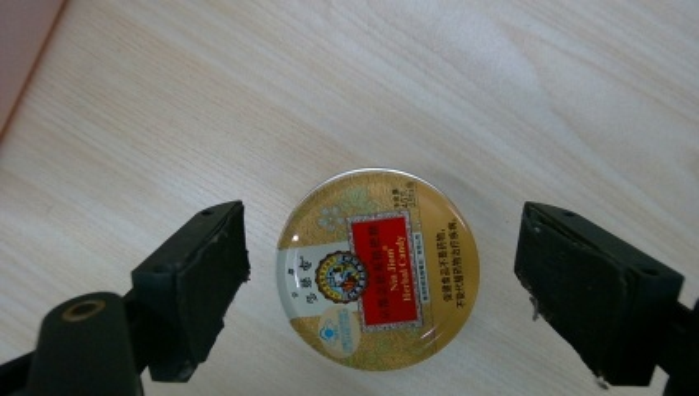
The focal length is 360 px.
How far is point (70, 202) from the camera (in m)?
0.149
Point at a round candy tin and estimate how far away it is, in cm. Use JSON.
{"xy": [376, 258], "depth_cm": 12.0}
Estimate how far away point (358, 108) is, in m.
0.140
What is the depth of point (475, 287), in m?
0.120
